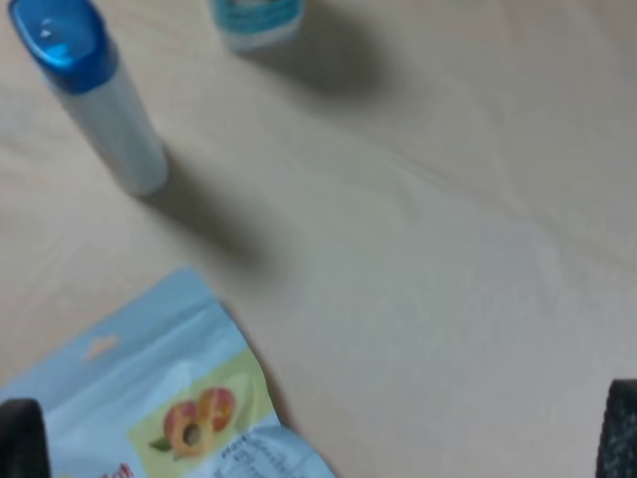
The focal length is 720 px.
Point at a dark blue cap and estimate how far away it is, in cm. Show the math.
Pixel: (58, 23)
Opposite edges: (33, 56), (99, 14)
Span in pixels = sqrt((99 - 33)**2 + (56 - 14)**2) = 78 px
True span ~ 3.1 cm
Depth = focal length * true span / span in pixels = 720 * 3.1 / 78 = 28.6 cm
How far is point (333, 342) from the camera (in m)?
0.432
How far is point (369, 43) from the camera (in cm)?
47.4
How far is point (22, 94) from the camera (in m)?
0.452
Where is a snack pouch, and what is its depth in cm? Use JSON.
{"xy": [169, 444], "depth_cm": 39.6}
